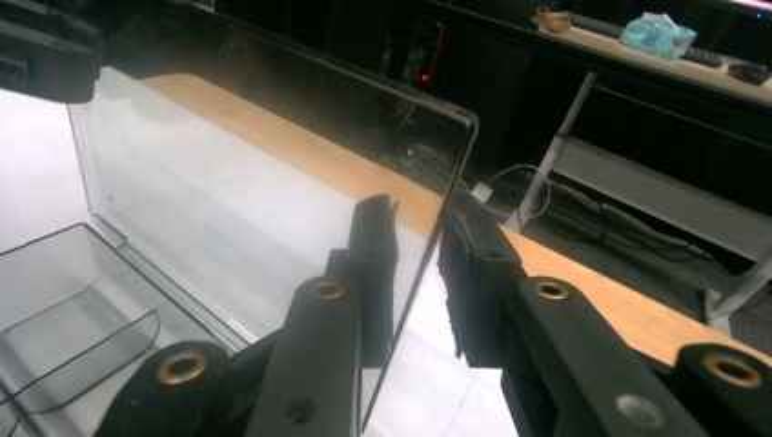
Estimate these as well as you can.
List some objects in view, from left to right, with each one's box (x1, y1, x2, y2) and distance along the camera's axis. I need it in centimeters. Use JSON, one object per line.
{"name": "black keyboard", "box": [568, 13, 723, 67], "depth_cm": 101.4}
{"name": "blue tissue pack", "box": [619, 13, 697, 60], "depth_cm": 94.9}

